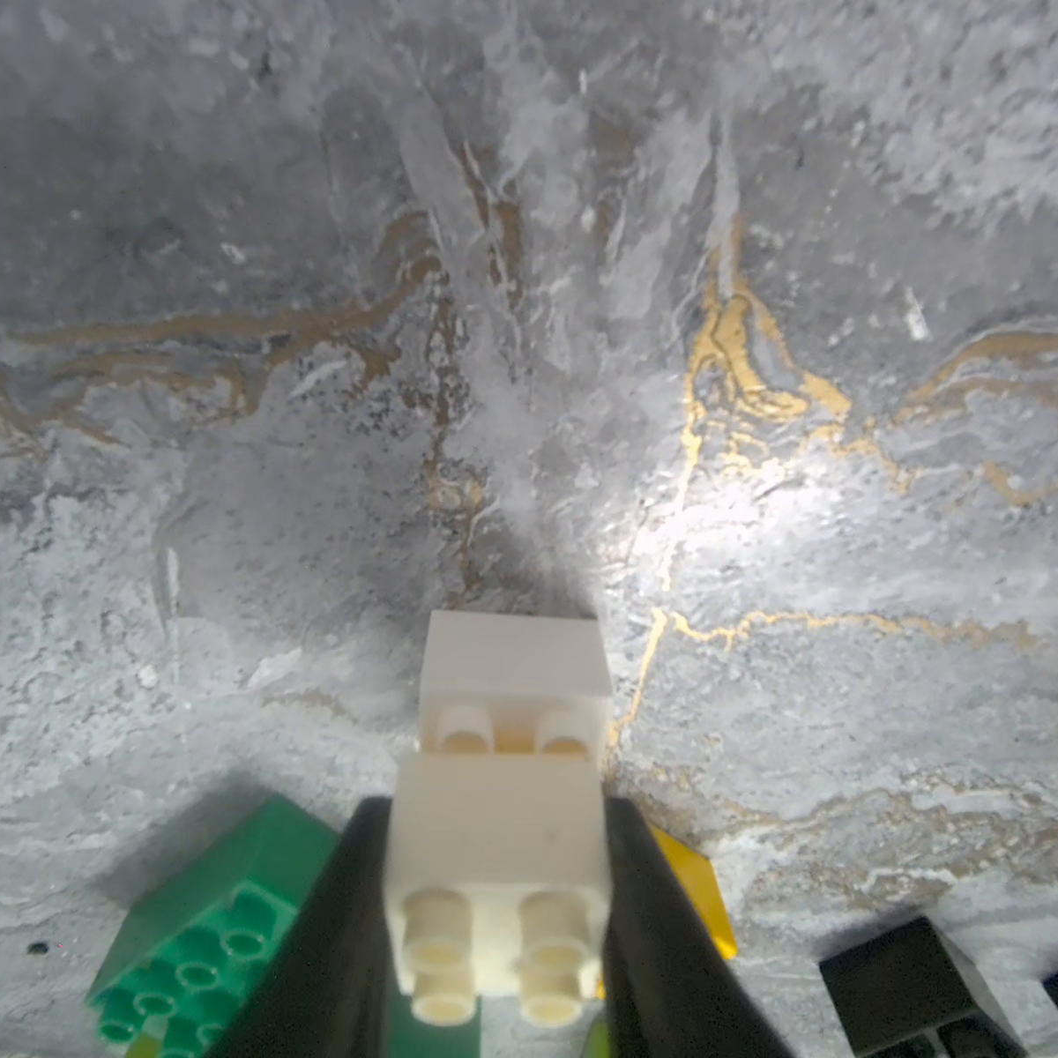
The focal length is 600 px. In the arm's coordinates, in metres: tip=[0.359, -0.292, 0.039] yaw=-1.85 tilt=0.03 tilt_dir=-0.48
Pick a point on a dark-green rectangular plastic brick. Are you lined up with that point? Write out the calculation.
Dark-green rectangular plastic brick: pixel (199, 938)
Where the gripper would land: (503, 844)
Error right in the picture ≈ -0.065 m
Error up in the picture ≈ -0.043 m
Picture right, in the arm's axes = (cos(yaw), sin(yaw)) = (cos(-1.85), sin(-1.85)) = (-0.276, -0.961)
Picture up, in the arm's axes = (-sin(yaw), cos(yaw)) = (0.961, -0.276)
Move = error right × picture right + error up × picture up = -0.065 × (-0.276, -0.961) + (-0.043) × (0.961, -0.276) = (-0.023, 0.074) m
Target = tip + move = (0.359, -0.292) + (-0.023, 0.074) = (0.336, -0.218) m
Distance to move = √((-0.023)² + 0.074²) = 0.077 m
Lined up (within 0.02 m)? 0.077 ≥ 0.02, so no
